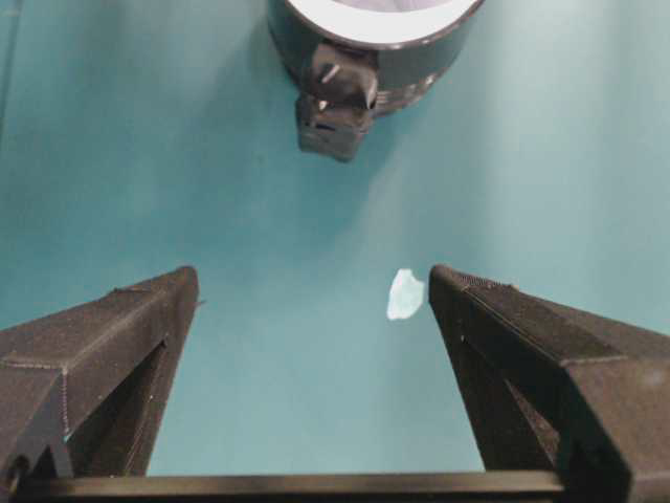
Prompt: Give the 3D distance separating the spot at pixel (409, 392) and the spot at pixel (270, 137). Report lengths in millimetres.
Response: About 100 millimetres

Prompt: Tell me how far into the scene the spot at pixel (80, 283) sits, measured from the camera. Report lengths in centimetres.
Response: About 22.6 centimetres

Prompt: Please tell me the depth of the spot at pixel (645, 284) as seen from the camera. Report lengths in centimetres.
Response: About 23.0 centimetres

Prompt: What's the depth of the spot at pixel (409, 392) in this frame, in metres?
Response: About 0.222 metres

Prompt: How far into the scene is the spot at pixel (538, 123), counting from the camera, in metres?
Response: About 0.239 metres

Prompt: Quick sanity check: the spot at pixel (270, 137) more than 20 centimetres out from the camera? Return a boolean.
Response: True

